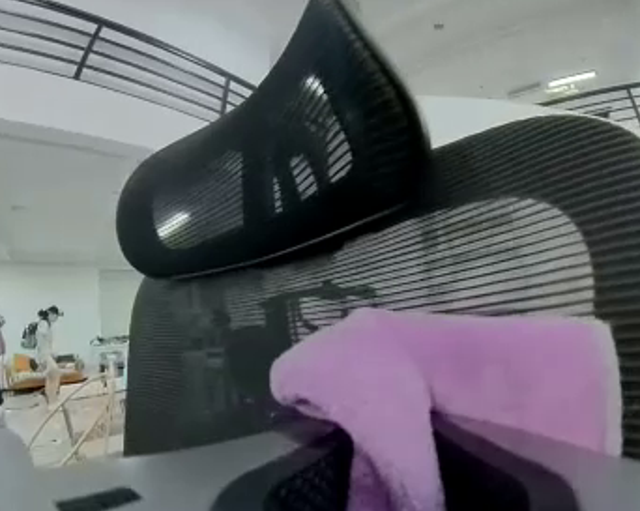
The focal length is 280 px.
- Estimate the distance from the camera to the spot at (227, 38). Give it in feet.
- Approx. 10.7 feet
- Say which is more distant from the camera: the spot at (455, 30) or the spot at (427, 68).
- The spot at (427, 68)
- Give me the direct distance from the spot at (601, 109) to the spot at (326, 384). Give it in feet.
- Approx. 16.8 feet
